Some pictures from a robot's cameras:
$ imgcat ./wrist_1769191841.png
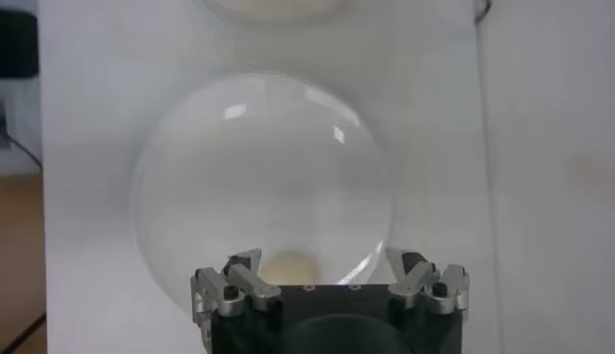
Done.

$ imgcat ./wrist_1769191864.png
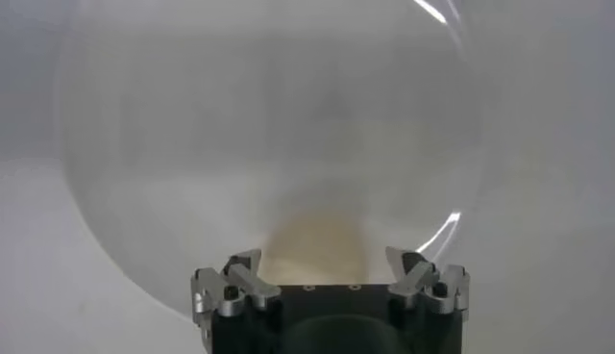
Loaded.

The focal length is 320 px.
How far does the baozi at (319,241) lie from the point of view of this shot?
26.1 centimeters
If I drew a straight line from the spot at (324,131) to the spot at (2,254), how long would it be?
25.5 centimeters
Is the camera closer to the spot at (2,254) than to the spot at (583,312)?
Yes
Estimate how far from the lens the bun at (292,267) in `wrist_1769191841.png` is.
40.5 centimeters
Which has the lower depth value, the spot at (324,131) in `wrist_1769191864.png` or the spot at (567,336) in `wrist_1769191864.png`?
The spot at (324,131) in `wrist_1769191864.png`
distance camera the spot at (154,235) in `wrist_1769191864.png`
24.0 centimeters
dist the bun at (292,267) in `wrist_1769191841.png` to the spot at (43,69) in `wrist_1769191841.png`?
36.9 centimeters
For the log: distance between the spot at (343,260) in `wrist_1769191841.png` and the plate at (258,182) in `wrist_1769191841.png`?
15.0 centimeters
